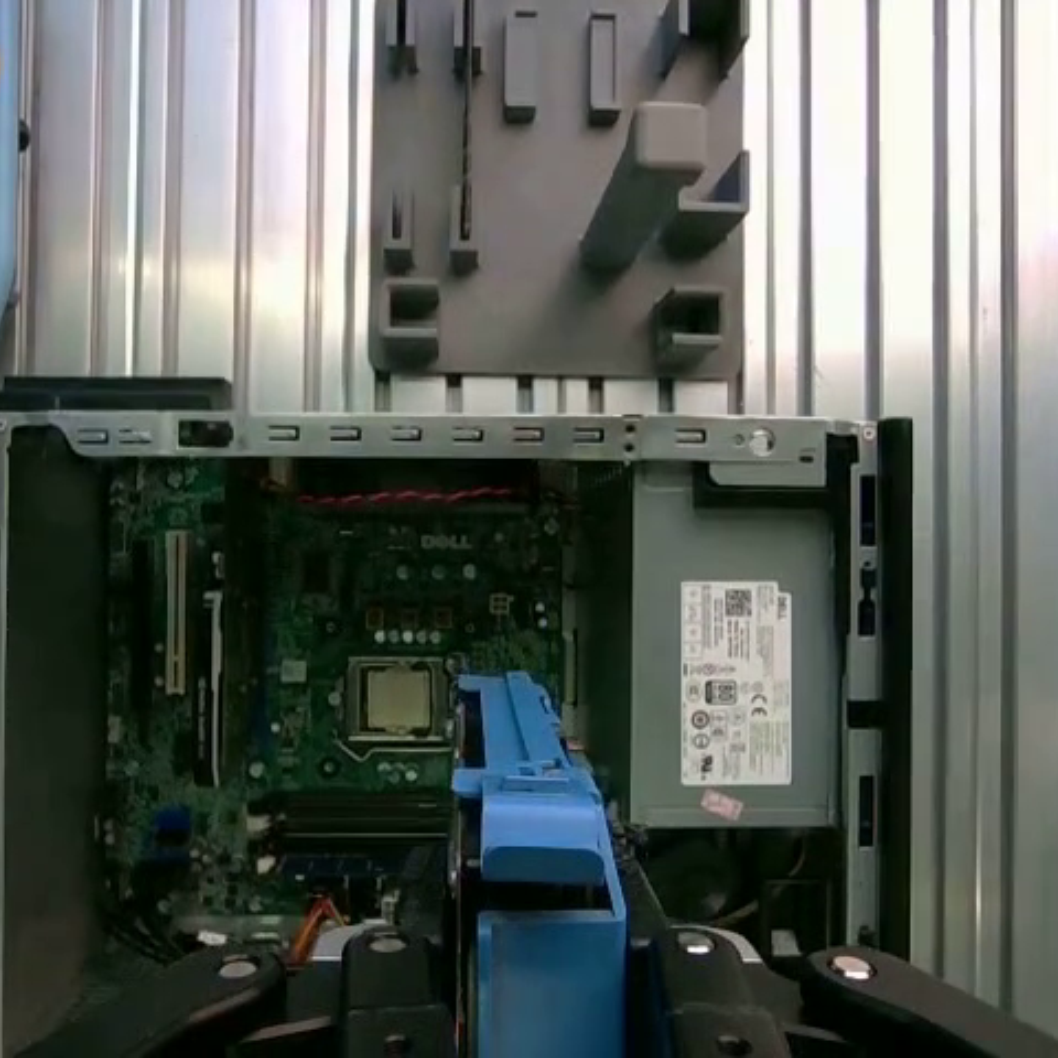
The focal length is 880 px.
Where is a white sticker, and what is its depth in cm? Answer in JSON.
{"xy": [732, 618], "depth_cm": 33.2}
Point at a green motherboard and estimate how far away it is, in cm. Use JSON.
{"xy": [292, 633], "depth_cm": 46.8}
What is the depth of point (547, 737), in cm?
19.2
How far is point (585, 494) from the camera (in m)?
0.455
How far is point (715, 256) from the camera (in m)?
0.488
